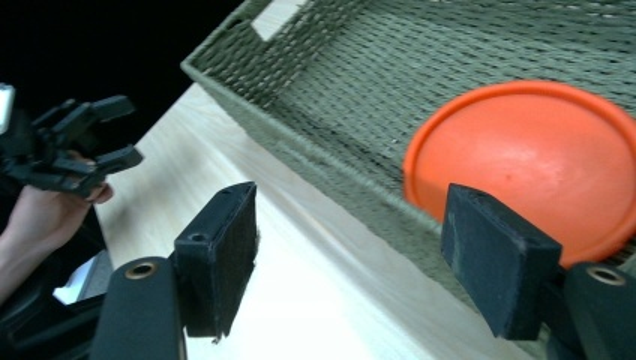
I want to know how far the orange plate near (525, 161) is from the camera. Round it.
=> 22 cm
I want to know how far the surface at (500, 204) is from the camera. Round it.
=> 8 cm
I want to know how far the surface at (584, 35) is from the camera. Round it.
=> 27 cm
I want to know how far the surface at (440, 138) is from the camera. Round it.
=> 26 cm
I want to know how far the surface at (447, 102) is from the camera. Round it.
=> 30 cm
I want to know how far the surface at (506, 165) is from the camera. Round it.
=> 23 cm
